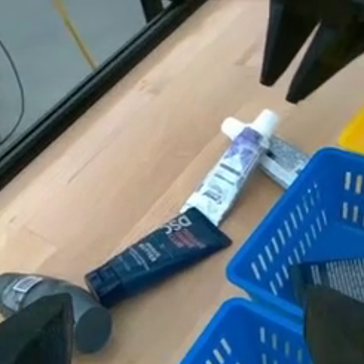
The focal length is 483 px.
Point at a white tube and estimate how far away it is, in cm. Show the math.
Position in the image: (235, 178)
Edges: (202, 213), (270, 112)
Apparent span = sqrt((270 - 202)^2 + (213 - 112)^2) = 122 px
True span ≈ 9.3 cm
Distance from the camera = focal length * true span / apparent span = 483 * 9.3 / 122 = 36.8 cm
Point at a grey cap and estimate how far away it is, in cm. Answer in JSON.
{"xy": [92, 327], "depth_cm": 29.8}
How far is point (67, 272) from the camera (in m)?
0.38
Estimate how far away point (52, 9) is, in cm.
308.2
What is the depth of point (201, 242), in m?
0.34
